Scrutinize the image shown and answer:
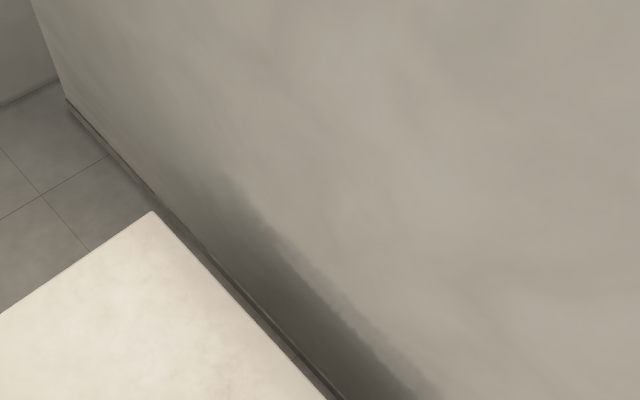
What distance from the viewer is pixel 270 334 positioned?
2.312 metres

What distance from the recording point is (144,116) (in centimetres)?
190.2

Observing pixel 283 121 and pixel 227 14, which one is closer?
pixel 227 14

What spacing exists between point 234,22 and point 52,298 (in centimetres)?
92.9

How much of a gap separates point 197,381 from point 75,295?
0.424 meters

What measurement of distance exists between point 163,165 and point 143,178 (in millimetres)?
407

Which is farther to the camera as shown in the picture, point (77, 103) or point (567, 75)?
point (77, 103)

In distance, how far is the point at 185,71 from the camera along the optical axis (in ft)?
4.679

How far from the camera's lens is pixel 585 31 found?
0.596 meters

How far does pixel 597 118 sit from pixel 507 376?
0.712 metres

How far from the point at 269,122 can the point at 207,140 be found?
415mm

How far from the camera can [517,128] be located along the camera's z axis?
744mm

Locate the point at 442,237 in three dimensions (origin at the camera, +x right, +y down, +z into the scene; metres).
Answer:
(0.242, 0.074, 1.026)

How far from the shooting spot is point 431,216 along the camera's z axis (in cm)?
101.1

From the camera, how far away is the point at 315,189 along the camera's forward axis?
4.222 feet

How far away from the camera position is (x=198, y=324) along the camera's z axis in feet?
4.887

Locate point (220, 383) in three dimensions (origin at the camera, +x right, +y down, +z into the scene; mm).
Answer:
(-273, 504, 1426)

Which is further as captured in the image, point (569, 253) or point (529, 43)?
point (569, 253)

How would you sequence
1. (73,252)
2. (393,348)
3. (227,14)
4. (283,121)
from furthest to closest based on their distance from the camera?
(73,252) > (393,348) > (283,121) > (227,14)

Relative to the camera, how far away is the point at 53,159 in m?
2.519

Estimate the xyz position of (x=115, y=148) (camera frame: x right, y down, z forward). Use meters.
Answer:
(-0.980, -0.247, 2.490)

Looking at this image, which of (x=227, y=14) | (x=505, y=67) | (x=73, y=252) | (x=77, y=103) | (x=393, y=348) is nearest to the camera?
(x=505, y=67)

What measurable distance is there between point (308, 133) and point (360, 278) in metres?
0.454
